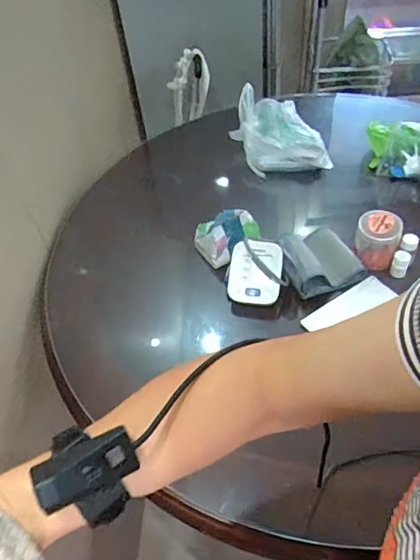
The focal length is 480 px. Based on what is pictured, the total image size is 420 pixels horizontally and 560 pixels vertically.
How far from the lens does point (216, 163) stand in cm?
127.3

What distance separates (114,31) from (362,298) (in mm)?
1421

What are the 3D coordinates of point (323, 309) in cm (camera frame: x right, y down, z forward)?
(22.3, 5.9, 93.5)

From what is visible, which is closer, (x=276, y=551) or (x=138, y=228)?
(x=276, y=551)

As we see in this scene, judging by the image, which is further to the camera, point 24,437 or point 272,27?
point 272,27

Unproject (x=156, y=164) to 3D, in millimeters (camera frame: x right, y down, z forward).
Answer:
(-145, -316, 1301)

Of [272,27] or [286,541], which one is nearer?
[286,541]

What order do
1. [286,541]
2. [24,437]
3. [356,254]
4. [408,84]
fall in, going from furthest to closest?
1. [408,84]
2. [356,254]
3. [24,437]
4. [286,541]

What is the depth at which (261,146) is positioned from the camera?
1.23 m

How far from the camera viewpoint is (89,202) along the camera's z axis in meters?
1.37

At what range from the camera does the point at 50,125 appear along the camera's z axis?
1.77 m

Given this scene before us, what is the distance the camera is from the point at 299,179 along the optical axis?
128.7 centimetres

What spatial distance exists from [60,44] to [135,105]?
0.34 meters

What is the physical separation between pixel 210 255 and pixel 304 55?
1.44m

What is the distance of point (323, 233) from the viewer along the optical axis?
1051 millimetres

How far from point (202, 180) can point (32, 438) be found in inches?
31.38

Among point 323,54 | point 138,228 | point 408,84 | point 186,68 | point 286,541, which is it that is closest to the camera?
point 286,541

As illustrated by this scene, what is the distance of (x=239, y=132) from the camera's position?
1.28 m

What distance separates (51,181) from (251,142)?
106.4 centimetres

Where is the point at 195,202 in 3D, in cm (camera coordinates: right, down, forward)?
(-4.3, -22.9, 140.2)

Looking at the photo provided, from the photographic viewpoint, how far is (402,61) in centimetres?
221.3

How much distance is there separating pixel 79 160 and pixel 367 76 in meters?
1.25

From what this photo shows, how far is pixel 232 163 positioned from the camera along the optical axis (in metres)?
1.25
